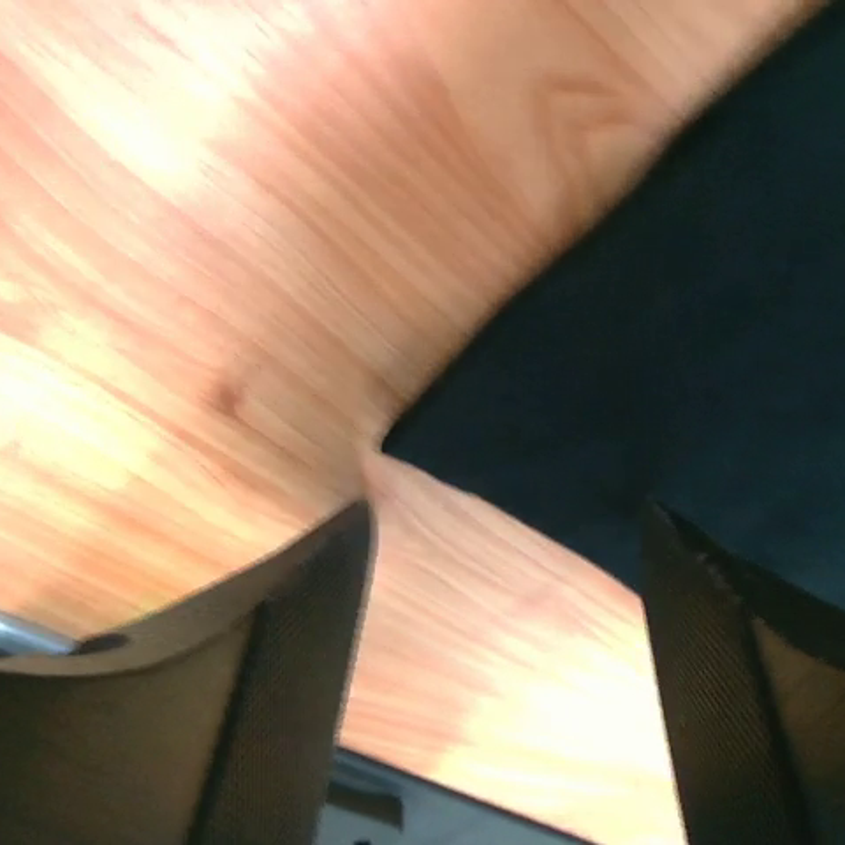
> Could you tell me how far to the left or right the black cloth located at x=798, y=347 is from the fingers?
Right: 58 millimeters
> What's the camera depth reading for the black cloth?
Approx. 132 millimeters
